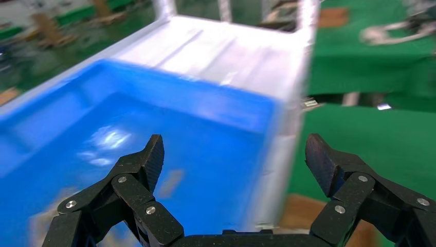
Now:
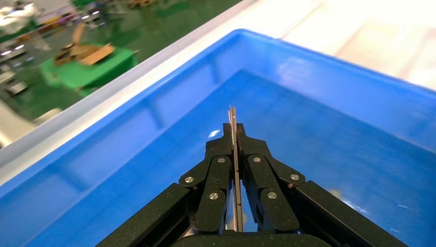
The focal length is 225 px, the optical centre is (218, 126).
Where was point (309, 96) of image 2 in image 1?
[165, 107]
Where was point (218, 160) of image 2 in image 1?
on the gripper
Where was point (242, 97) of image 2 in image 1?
[110, 115]
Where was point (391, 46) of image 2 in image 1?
[232, 62]
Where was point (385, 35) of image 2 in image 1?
[230, 55]
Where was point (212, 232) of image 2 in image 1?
on the gripper
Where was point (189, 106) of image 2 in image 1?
[57, 129]
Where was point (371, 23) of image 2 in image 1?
[222, 47]
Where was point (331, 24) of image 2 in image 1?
[192, 50]
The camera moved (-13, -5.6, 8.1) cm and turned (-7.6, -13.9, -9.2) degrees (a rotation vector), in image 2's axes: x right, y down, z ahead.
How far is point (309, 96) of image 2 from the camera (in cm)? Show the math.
Match in image 1: (165, 107)
Lens distortion: small
Without the rotation = (165, 107) rotated by (7.6, 13.9, 9.2) degrees = (226, 73)
Shift in x = 226 − 309 = -83 px
Pixels from centre = 226 − 218 = 8 px
Depth = (focal length × move right − pixels from centre × move ahead) ÷ shift = (225 × (-13) − 8 × 8.1) ÷ (-83) = (-2925 − 64.8) ÷ (-83) = -2989.8 ÷ (-83) = 36.0 cm
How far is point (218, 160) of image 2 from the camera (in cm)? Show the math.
Match in image 1: it moves with the camera, so can't triangulate
Estimated depth ≈ 11.9 cm
